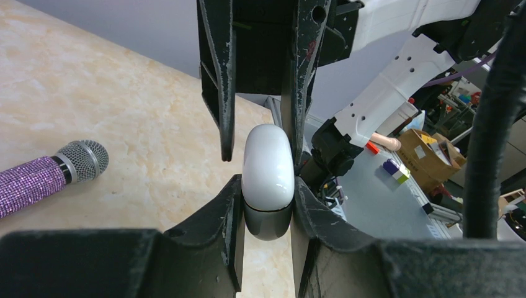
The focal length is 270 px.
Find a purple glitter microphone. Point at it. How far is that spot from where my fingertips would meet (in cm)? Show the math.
Where the fingertips would meet: pixel (267, 183), depth ~ 14.9 cm
Purple glitter microphone: pixel (37, 178), depth ~ 26.6 cm
Ahead = object depth - fingertip depth = 26.6 - 14.9 = 11.7 cm
Right of the fingertips ~ -23.1 cm
Down from the fingertips ~ 1.0 cm
Total distance = sqrt(ahead**2 + right**2 + down**2) = sqrt(11.7**2 + (-23.1)**2 + 1.0**2) = 25.9 cm
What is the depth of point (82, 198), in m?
0.32
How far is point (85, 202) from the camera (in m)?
0.31
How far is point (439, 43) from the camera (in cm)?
37.7
